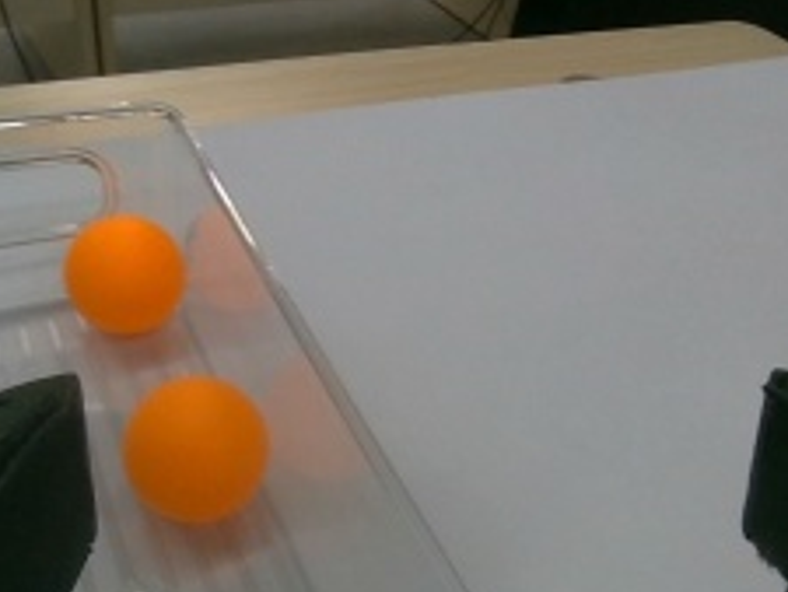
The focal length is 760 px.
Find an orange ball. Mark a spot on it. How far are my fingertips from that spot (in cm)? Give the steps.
Where the fingertips would meet: pixel (408, 411), depth: about 11.4 cm
Orange ball: pixel (197, 446), depth: about 19.4 cm
Forward = object depth - fingertip depth = 19.4 - 11.4 = 8.0 cm
Right of the fingertips: about -4.7 cm
Down from the fingertips: about 1.4 cm
Total distance = sqrt(forward^2 + right^2 + down^2) = sqrt(8.0^2 + (-4.7)^2 + 1.4^2) = 9.4 cm
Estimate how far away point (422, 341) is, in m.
0.291
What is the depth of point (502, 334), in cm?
30.1
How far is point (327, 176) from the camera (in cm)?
36.0
